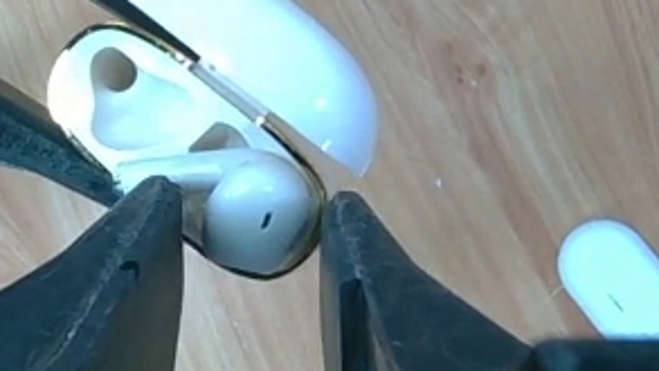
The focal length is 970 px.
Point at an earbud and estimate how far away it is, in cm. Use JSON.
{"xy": [259, 196], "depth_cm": 14.8}
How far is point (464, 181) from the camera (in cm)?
46.2
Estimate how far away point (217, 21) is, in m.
0.136
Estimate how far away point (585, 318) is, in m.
0.437
